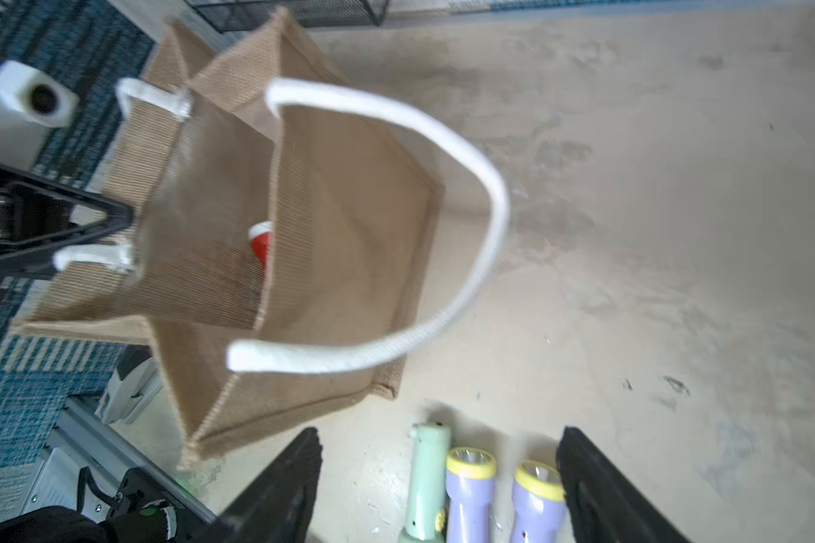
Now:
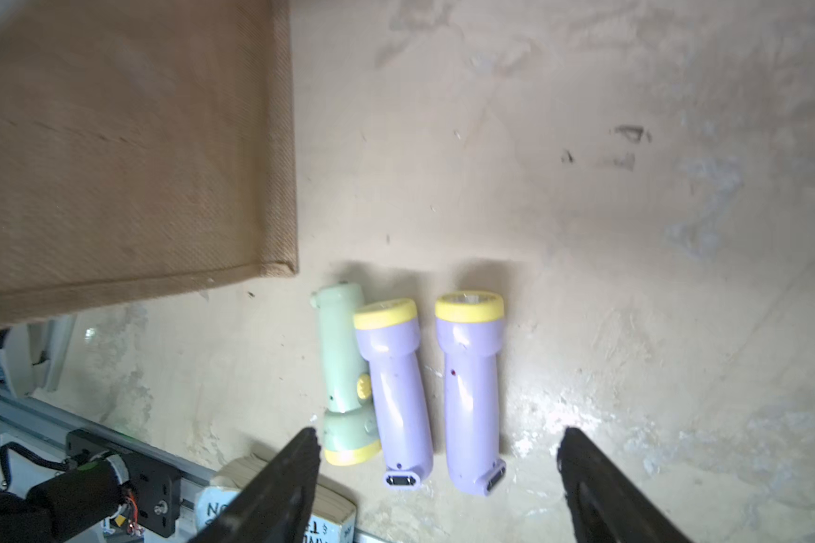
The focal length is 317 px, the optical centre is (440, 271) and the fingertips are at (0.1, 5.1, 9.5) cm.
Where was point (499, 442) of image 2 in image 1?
out of view
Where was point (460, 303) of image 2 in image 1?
[535, 476]
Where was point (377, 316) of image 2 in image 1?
[470, 468]
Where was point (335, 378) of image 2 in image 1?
[420, 507]
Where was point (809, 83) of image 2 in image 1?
[798, 394]
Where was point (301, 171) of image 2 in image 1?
[419, 321]
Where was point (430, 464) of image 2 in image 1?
out of view
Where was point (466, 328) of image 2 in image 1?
[540, 501]
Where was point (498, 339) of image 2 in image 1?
[561, 518]
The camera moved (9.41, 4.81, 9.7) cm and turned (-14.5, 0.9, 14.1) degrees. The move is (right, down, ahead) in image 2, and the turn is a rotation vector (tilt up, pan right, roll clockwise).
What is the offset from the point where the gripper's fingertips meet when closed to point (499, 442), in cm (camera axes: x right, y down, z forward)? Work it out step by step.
Same point in image 1: out of view, so can't triangulate
Depth by eye ≈ 23.3 cm
Right of the camera ≈ 4.3 cm
Down from the camera ≈ 11.7 cm
From the fingertips = (right, down, depth) - fingertips = (4.3, 11.7, 23.3) - (0.1, 5.1, 9.5) = (4.2, 6.6, 13.8) cm
Between the fingers? no
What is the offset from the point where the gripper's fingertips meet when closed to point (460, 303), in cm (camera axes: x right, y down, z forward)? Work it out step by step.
Same point in image 1: (535, 476)
Lens distortion: small
With the camera's turn undone = (535, 476) rotated by (14.5, -0.9, -14.1) degrees = (552, 352)
Parallax in x = 552 - 460 = 92 px
Pixels from centre = 552 - 440 = 112 px
Depth = (focal length × move right - pixels from centre × move ahead) / parallax = (317 × 9.41 - 112 × 9.7) / 92 = (2982.97 - 1086.4) / 92 = 1896.57 / 92 = 20.6 cm
Right of the camera ≈ 1.3 cm
Down from the camera ≈ 1.9 cm
From the fingertips = (right, down, depth) - fingertips = (1.3, 1.9, 20.6) - (0.1, 5.1, 9.5) = (1.2, -3.2, 11.1) cm
Between the fingers? no
